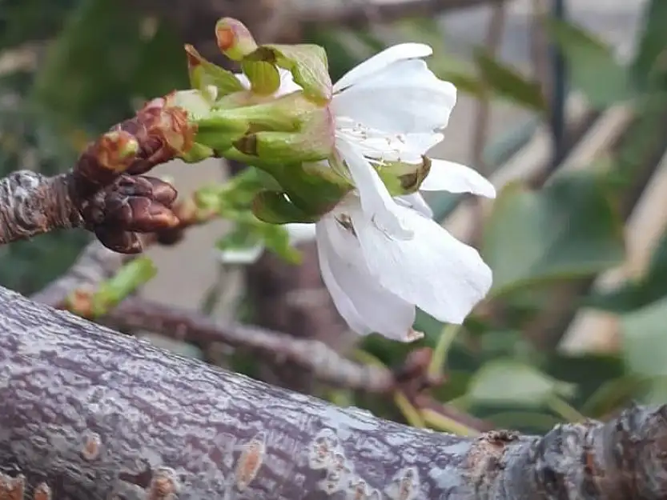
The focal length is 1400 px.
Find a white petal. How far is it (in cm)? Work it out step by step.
Location: (427, 266)
Edge pixels: (354, 224), (482, 298)
Apparent size = √((482 − 354)² + (298 − 224)²) = 148 px
Actual size ≈ 1.6 cm
Distance = focal length × actual size / apparent size = 1400 × 1.6 / 148 = 15.1 cm
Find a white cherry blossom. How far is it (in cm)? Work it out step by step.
Location: (383, 225)
Edge pixels: (383, 51), (403, 339)
Apparent size = √((403 − 383)² + (339 − 51)²) = 289 px
Actual size ≈ 3.0 cm
Distance = focal length × actual size / apparent size = 1400 × 3.0 / 289 = 14.5 cm
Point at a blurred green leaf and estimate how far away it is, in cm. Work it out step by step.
Location: (552, 232)
Edge pixels: (484, 255), (614, 212)
Apparent size = √((614 − 484)² + (255 − 212)²) = 137 px
Actual size ≈ 2.9 cm
Distance = focal length × actual size / apparent size = 1400 × 2.9 / 137 = 29.6 cm
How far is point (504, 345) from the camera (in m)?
0.33
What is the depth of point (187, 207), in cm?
19.8
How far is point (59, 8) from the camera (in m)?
0.41
